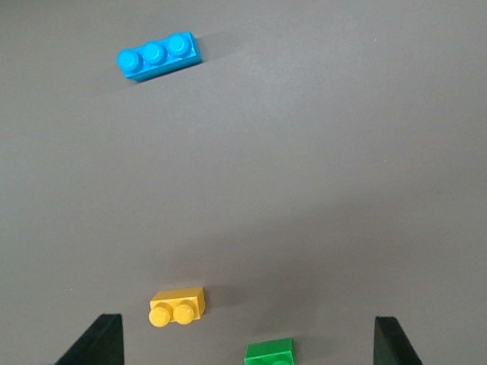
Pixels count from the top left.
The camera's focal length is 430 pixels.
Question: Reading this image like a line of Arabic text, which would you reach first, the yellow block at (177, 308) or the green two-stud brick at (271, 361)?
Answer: the green two-stud brick

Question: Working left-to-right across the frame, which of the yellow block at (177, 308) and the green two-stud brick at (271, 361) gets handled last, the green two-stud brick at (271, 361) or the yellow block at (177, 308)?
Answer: the green two-stud brick

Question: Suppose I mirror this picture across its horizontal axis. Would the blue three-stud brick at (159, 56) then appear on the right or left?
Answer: left

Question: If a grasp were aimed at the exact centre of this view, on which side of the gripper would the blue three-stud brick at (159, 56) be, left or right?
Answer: left

